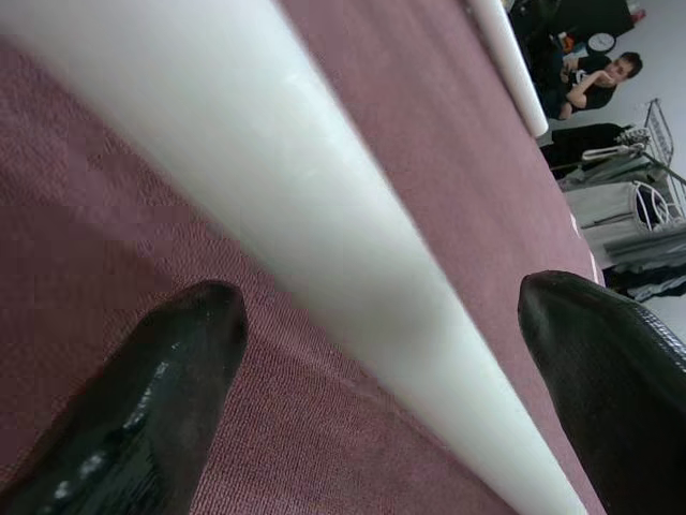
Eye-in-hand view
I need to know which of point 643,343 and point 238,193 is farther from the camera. Looks like point 238,193.
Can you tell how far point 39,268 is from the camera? Point 39,268 sits about 4.0 in away.
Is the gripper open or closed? It is open.
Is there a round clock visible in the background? Yes, there is.
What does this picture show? Two smooth white rods lie on a dusky red fabric surface between and beyond a pair of dark gripper fingers, with a person and hanging clothes in the background.
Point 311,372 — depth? I'd say 6.3 in.
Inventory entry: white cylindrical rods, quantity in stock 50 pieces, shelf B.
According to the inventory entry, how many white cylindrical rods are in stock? There are 50 pieces in stock.
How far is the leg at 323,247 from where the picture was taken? That's 3.6 in.
